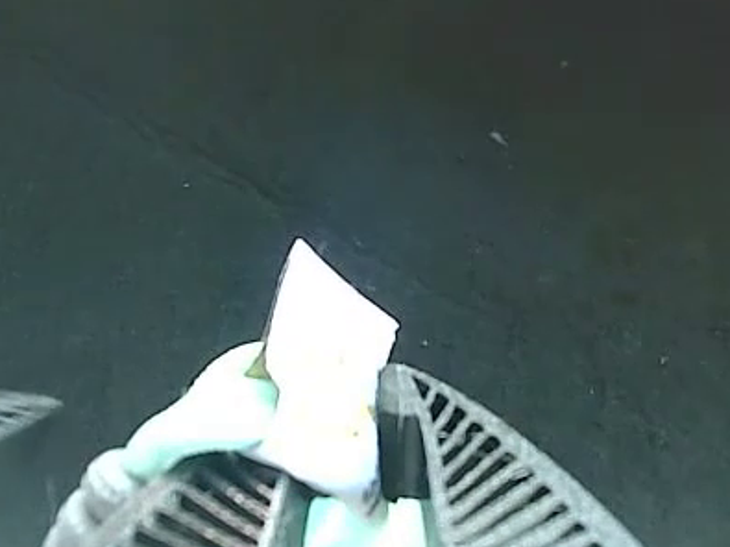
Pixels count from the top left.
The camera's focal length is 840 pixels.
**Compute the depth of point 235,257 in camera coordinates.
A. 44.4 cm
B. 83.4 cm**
A.

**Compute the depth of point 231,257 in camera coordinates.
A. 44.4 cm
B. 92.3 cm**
A.

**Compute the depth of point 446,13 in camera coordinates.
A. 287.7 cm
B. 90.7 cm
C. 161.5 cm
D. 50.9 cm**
D.

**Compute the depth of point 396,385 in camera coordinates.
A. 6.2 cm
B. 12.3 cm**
B.

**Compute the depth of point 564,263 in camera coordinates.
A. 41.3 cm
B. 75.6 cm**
A.

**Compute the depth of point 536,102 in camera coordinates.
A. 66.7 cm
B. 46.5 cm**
B.

